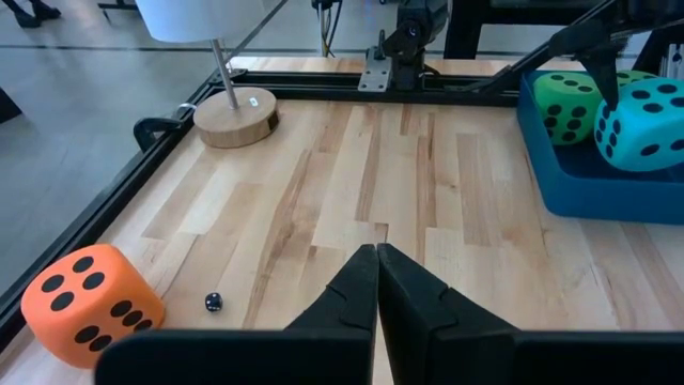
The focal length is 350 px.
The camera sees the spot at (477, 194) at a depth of 447 millimeters.
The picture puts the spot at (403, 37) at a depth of 530 millimeters.
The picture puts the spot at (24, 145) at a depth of 2296 millimeters.
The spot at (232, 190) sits 482 millimeters from the camera.
